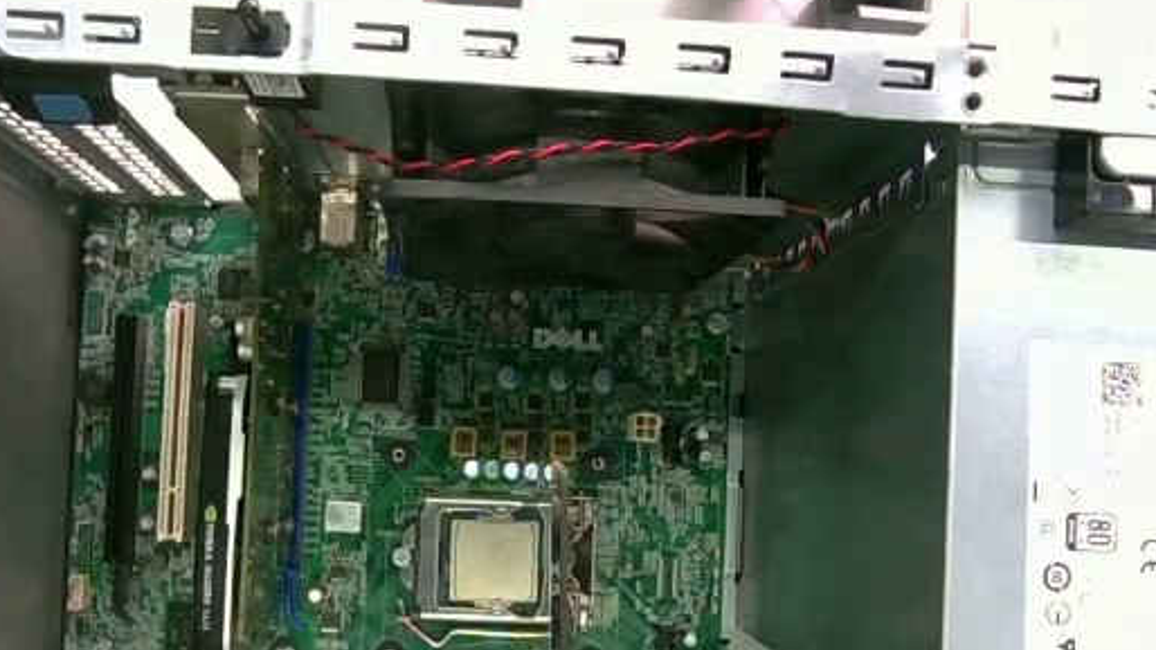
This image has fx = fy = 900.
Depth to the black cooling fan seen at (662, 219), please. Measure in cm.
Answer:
21.7 cm
